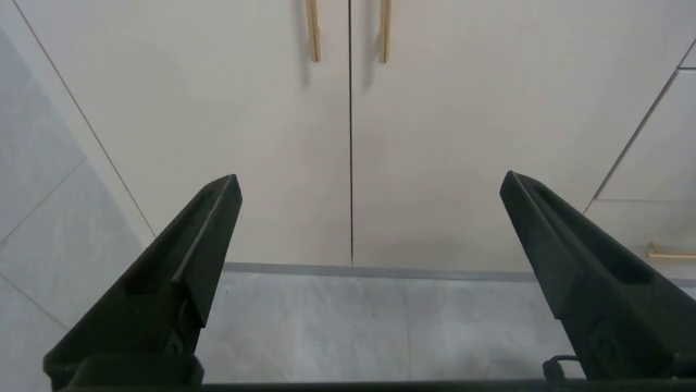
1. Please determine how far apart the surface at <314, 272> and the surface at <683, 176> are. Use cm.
68 cm
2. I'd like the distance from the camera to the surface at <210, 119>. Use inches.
19 in
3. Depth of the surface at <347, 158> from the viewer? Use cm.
53 cm
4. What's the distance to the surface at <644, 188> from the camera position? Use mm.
535 mm
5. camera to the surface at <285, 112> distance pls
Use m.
0.48 m
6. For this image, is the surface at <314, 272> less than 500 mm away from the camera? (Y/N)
N
